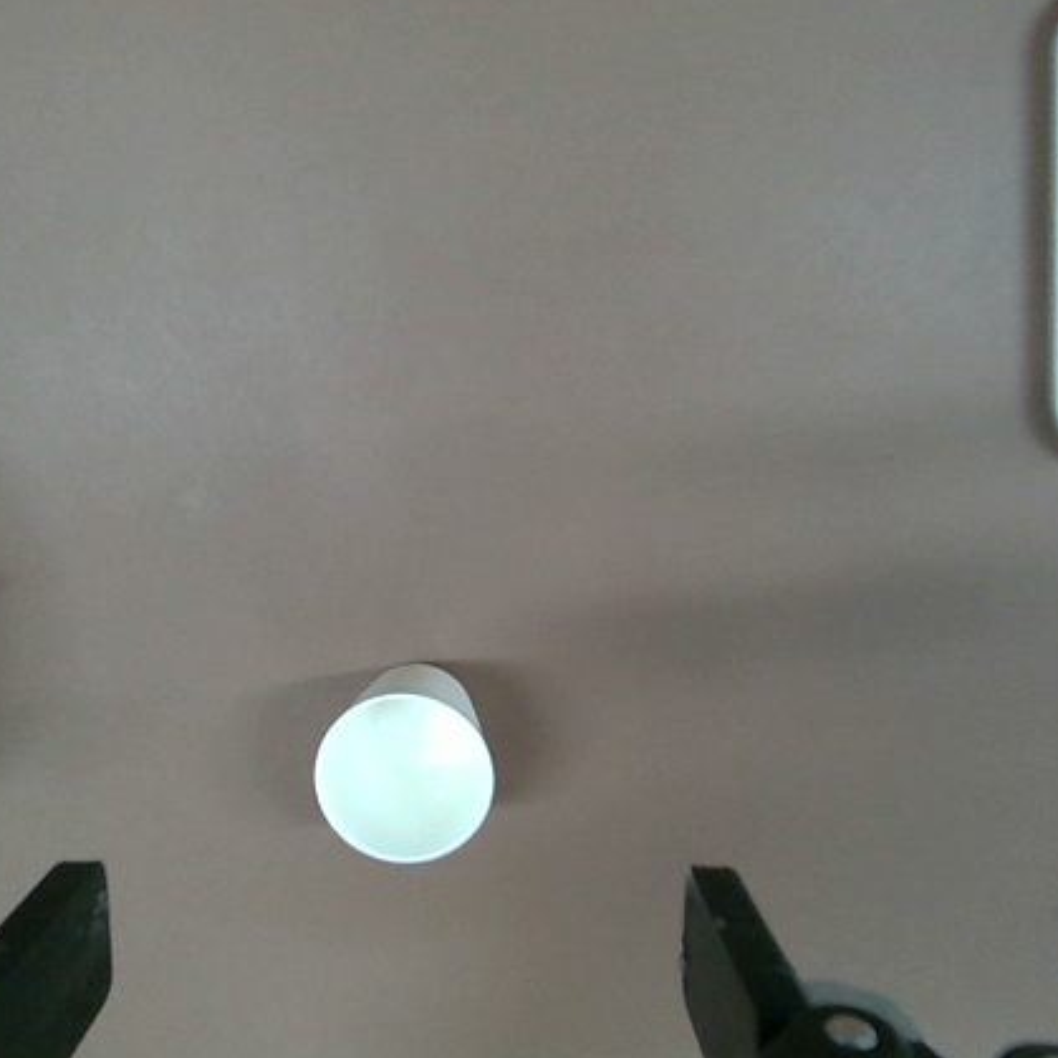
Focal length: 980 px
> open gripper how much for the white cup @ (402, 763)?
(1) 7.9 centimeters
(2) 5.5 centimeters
1
